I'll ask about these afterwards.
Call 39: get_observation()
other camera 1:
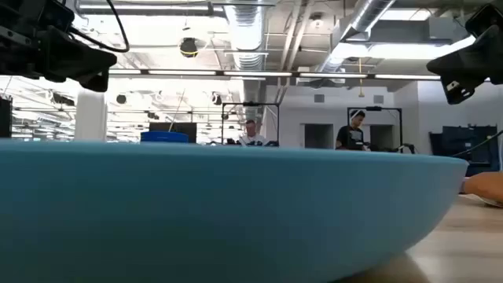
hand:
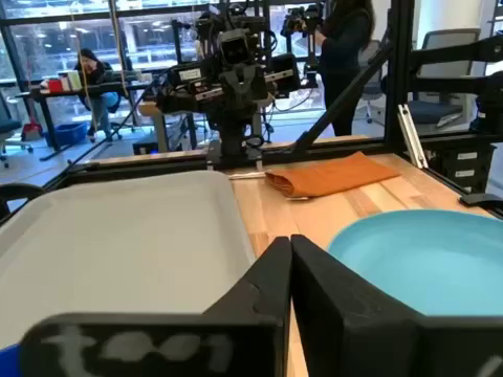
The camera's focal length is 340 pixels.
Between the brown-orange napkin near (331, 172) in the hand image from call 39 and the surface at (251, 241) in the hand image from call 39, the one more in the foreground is the surface at (251, 241) in the hand image from call 39.
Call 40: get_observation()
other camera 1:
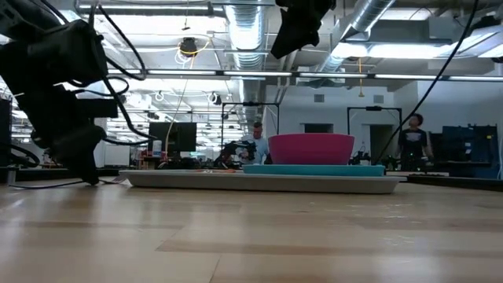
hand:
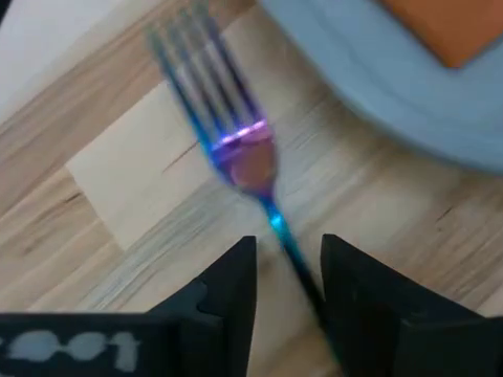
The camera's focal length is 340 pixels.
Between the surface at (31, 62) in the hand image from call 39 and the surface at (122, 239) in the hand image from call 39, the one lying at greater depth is the surface at (31, 62) in the hand image from call 39.
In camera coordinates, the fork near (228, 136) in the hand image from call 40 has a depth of 12.2 cm.
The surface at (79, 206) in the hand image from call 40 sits 12.9 cm from the camera.
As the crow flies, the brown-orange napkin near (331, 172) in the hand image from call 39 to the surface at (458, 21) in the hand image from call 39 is 384.3 cm.
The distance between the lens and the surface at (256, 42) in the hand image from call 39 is 58.7 cm.
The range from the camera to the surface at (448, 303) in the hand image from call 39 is 31.9 cm.
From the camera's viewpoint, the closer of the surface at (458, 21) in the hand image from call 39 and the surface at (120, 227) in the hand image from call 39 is the surface at (120, 227) in the hand image from call 39.
